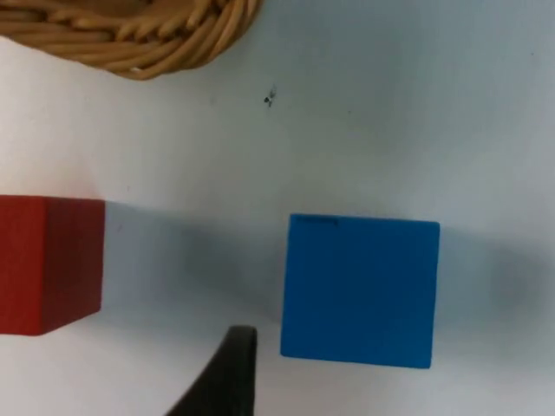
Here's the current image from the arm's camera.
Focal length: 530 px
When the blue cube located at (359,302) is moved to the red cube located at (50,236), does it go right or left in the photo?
Left.
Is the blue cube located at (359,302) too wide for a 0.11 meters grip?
No.
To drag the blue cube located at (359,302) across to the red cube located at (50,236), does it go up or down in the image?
Up.
